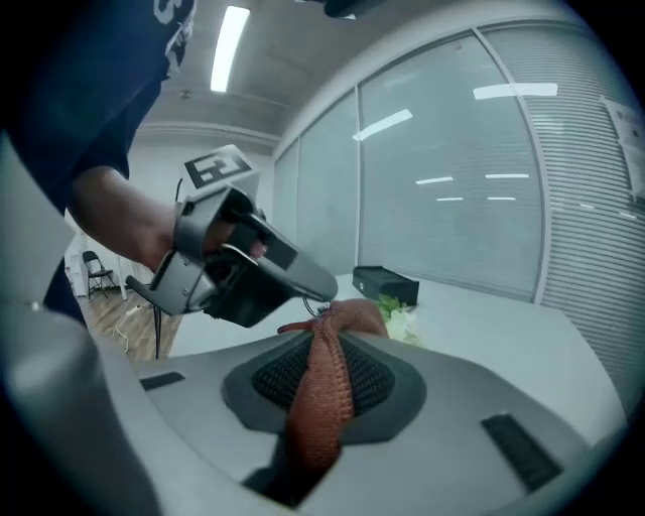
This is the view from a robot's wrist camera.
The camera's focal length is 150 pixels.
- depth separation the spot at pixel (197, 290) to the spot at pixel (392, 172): 779 mm
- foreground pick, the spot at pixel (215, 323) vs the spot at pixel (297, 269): the spot at pixel (297, 269)
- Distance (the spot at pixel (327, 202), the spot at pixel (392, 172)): 714 mm
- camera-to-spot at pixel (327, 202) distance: 1451 mm
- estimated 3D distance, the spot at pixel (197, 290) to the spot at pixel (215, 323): 301 mm
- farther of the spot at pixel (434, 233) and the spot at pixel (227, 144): the spot at pixel (227, 144)
